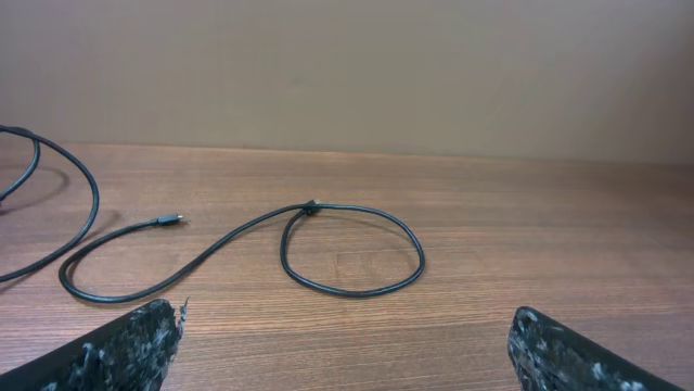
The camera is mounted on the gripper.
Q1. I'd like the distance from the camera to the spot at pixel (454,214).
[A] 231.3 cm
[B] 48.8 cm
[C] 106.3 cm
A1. B

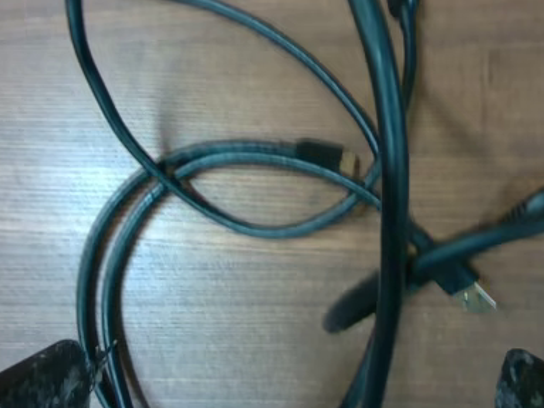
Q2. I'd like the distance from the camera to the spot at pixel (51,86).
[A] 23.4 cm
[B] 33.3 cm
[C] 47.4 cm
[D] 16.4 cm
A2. A

